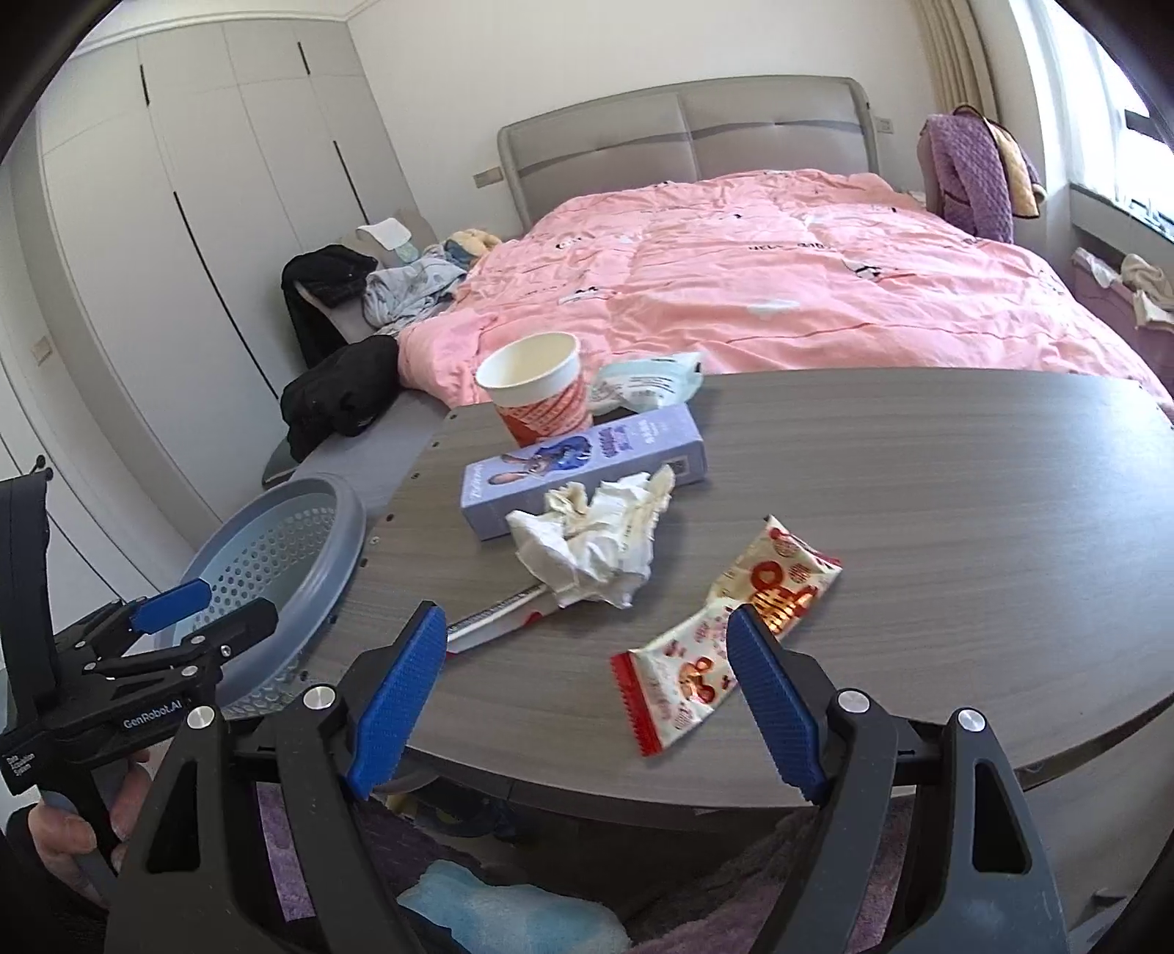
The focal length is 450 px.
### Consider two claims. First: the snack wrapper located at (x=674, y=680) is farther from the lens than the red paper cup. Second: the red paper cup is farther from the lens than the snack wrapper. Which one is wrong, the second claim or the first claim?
the first claim

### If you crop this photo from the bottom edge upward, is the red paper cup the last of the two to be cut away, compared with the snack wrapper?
yes

